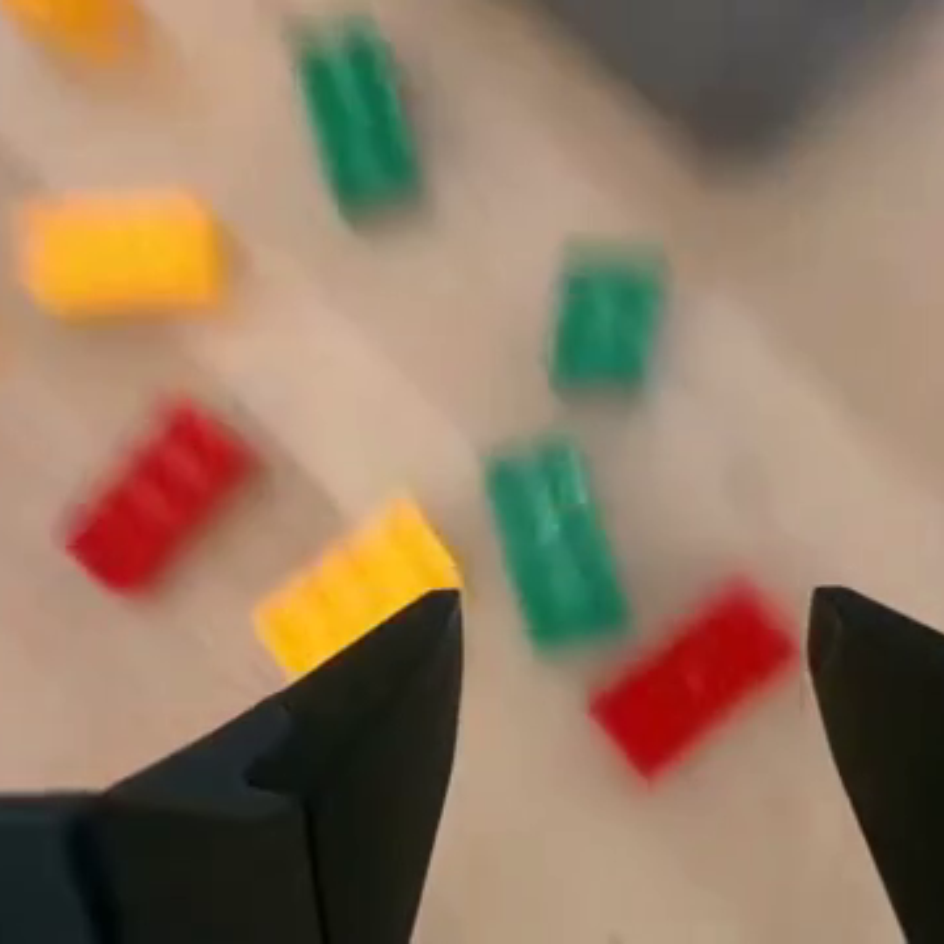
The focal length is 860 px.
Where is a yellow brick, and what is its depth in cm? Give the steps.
Location: (355, 583)
Edge pixels: (261, 634), (440, 535)
Size in pixels = sqrt((440 - 261)^2 + (634 - 535)^2) = 205 px
Real size: about 6.3 cm
Distance = focal length * real size / size in pixels = 860 * 6.3 / 205 = 26.4 cm
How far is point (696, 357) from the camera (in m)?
0.276
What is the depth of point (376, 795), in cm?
7.2
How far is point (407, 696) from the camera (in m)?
0.078
